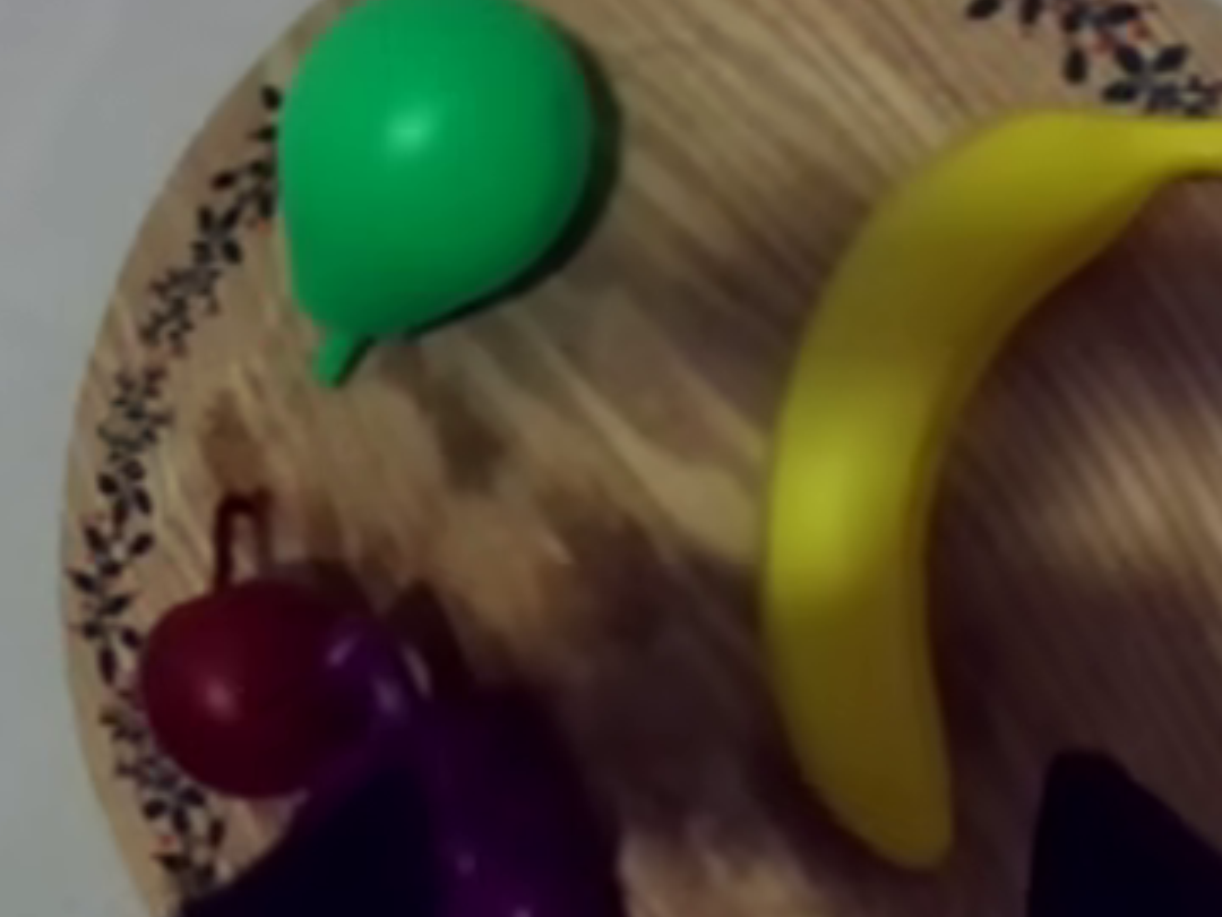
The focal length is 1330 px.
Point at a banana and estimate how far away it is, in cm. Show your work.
Location: (914, 456)
Endpoints: (800, 765), (1089, 109)
Size in pixels = √((1089 - 800)² + (765 - 109)²) = 717 px
Real size ≈ 12.8 cm
Distance from the camera = focal length × real size / size in pixels = 1330 × 12.8 / 717 = 23.7 cm
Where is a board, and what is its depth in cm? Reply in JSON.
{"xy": [622, 490], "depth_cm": 26.8}
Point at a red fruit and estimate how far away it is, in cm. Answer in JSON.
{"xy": [242, 684], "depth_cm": 24.1}
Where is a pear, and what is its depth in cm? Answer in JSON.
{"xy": [429, 154], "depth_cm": 22.3}
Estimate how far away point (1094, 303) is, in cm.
24.4
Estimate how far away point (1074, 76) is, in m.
0.240
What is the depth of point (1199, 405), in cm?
23.7
